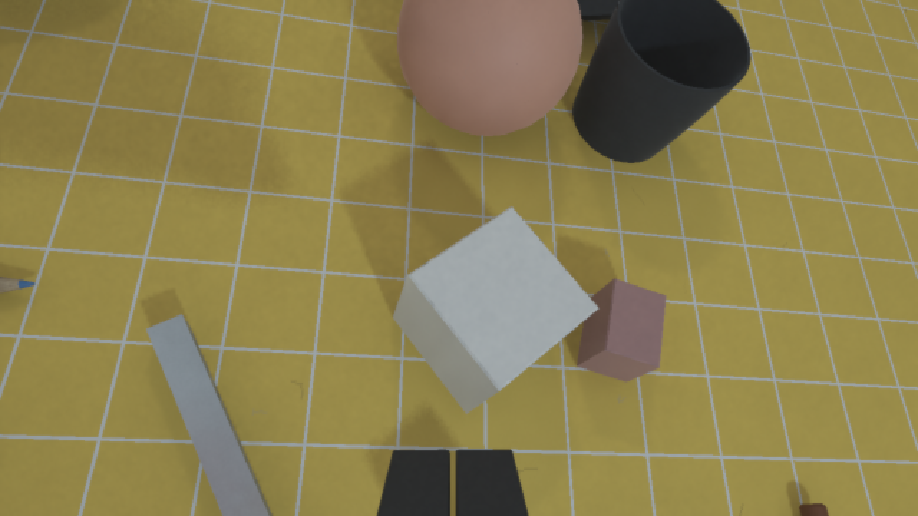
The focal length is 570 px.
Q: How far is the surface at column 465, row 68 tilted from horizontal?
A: 63 deg
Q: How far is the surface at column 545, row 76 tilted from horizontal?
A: 64 deg
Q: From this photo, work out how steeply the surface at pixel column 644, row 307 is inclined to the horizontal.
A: 0 deg
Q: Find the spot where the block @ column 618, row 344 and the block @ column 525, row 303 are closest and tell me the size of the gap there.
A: 0.4 inches
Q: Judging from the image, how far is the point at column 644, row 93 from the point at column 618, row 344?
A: 3.8 inches
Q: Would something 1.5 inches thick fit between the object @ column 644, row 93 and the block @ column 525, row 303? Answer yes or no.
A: yes
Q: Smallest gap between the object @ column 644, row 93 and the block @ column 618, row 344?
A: 2.7 inches
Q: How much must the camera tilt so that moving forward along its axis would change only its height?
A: 27 deg
